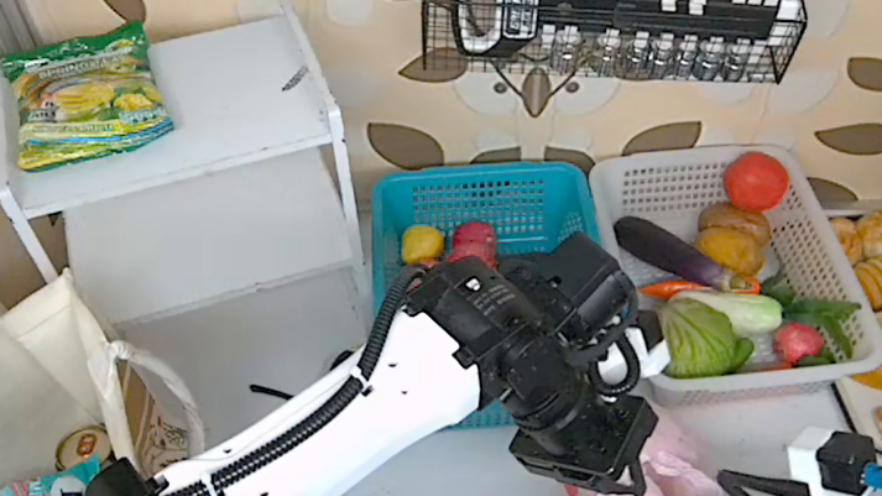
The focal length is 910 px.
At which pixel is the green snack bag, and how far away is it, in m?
(85, 98), 0.807 m
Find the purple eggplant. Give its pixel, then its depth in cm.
(689, 262), 110.9 cm
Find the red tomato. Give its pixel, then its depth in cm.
(755, 181), 111.2 cm
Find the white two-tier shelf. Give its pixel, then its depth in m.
(154, 171), 0.804 m
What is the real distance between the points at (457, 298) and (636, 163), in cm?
65.7
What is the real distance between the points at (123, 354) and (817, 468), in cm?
53.0
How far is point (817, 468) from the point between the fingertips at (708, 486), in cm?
11.7
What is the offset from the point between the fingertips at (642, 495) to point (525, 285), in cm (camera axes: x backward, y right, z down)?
11.8, -10.0, -16.5
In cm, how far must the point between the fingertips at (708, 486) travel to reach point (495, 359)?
26.2
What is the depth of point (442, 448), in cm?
54.0
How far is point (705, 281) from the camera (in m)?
1.078
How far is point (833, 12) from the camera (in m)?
1.032
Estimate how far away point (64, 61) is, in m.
0.851
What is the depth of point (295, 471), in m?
0.472
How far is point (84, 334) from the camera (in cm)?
76.1
